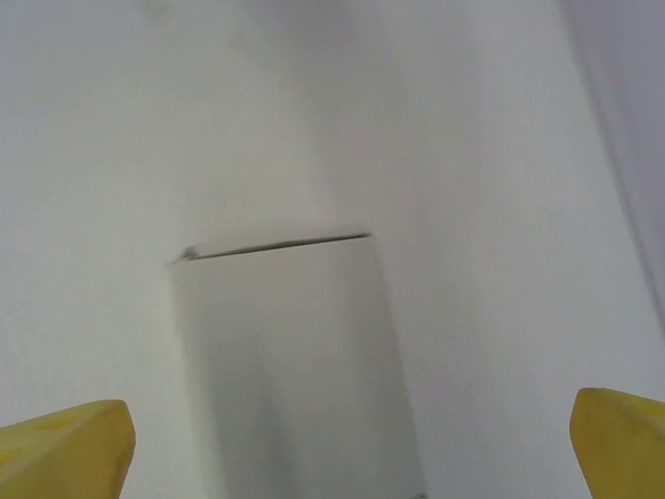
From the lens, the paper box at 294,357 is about 10.0in away.
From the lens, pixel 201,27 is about 10.4in away.
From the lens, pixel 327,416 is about 10.1in away.
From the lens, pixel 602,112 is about 17.8in away.
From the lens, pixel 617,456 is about 3.1in away.
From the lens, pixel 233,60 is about 10.6in away.
